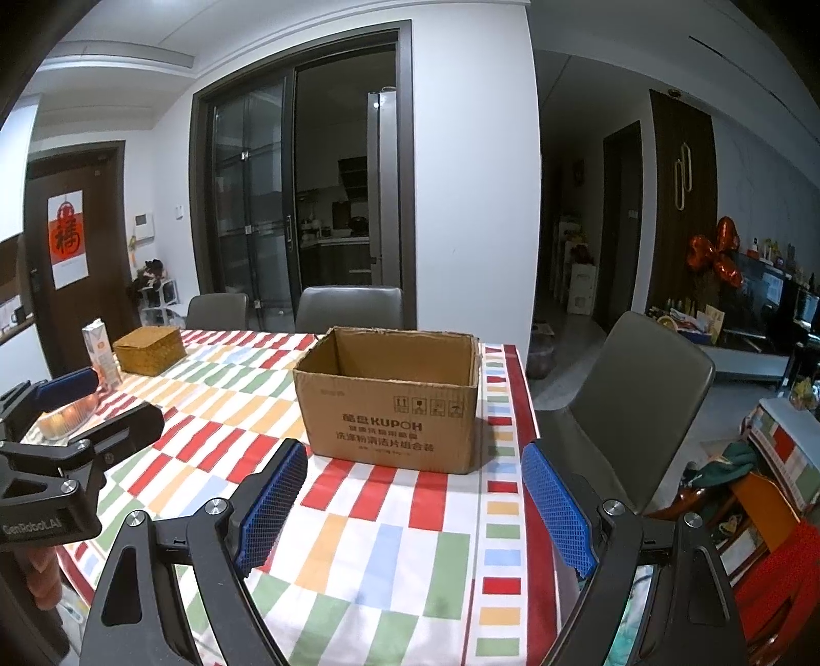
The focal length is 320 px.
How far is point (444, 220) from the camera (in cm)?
139.7
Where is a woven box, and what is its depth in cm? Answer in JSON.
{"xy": [149, 350], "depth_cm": 63.9}
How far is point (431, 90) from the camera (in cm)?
111.3
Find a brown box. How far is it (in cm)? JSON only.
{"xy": [391, 398], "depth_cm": 36.6}
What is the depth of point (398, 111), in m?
1.20
